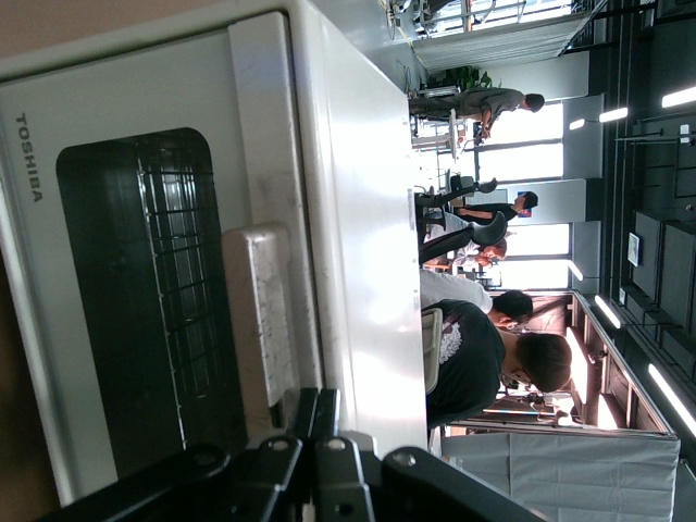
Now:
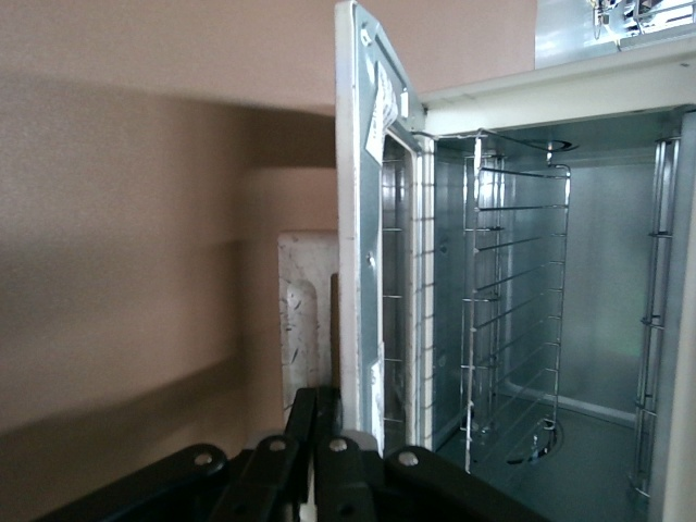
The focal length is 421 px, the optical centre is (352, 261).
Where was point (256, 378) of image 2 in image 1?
out of view
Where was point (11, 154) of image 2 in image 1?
out of view
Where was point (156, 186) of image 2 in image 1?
out of view
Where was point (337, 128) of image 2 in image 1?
moved
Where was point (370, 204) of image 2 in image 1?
moved
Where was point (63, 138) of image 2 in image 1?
out of view
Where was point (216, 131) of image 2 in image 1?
out of view
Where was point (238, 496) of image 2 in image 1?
on the gripper
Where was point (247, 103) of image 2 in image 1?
out of view
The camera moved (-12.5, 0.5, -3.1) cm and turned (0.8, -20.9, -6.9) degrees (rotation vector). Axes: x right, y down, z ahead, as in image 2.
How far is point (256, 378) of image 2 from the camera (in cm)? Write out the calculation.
Match in image 1: out of view, so can't triangulate
Estimated depth ~ 23.6 cm
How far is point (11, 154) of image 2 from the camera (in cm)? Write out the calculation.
Match in image 1: out of view, so can't triangulate
Estimated depth ~ 14.6 cm
